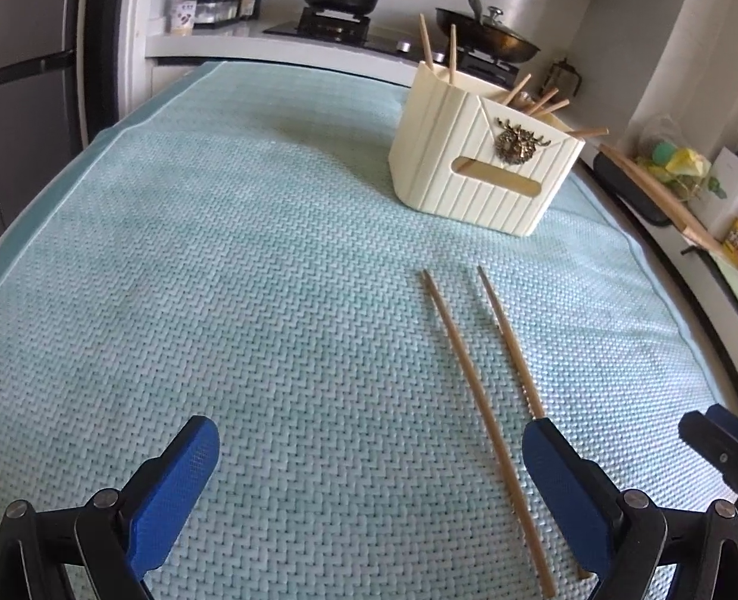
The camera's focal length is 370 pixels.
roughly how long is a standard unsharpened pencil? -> about 19 cm
Can you tell me which is farther away, the cream ribbed holder at x=482, y=157 or the spot at x=589, y=191? -> the spot at x=589, y=191
Is the camera more than 0.2m away from the spot at x=322, y=225? (Y/N) -> Y
Camera distance of the spot at x=306, y=213 in metres? -> approx. 0.295m
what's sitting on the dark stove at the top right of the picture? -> It's a dark pan with a lid on it.
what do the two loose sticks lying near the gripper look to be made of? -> wood or bamboo
Where along the depth axis is the light blue woven mat at x=253, y=279, counting from the camera in metres? -> approx. 0.232m
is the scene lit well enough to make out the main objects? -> Yes, it's bright enough to see the main objects clearly.
